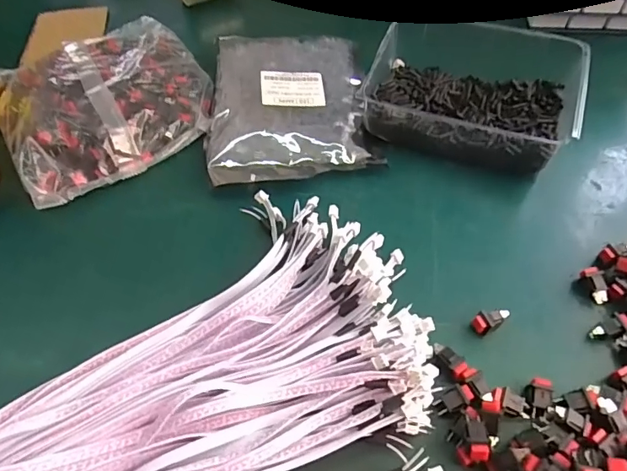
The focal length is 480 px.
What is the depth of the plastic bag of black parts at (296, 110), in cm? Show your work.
Opposite edges: (205, 160), (387, 160)
Actual size ≈ 17.9 cm
Size in the image = 387 - 205 = 182 px
Depth = focal length · actual size / size in the image = 480 · 17.9 / 182 = 47.2 cm
